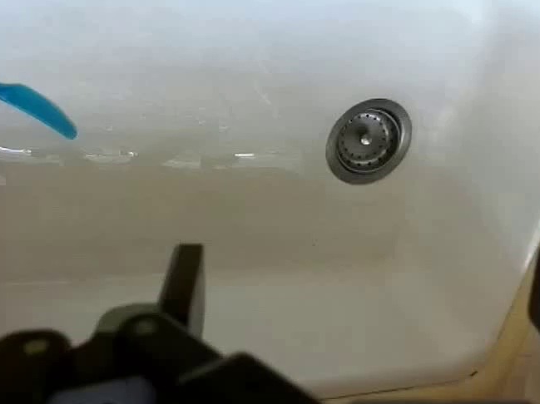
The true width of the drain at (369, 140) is 11.2 centimeters.
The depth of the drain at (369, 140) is 73.7 centimeters.
